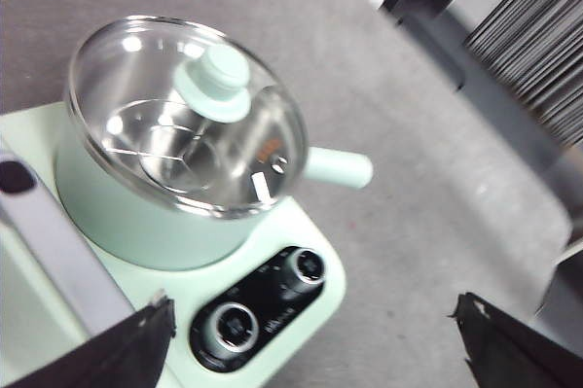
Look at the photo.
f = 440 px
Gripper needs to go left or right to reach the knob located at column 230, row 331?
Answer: Left
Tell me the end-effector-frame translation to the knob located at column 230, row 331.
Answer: Left 2.3 inches, down 4.5 inches and forward 5.6 inches
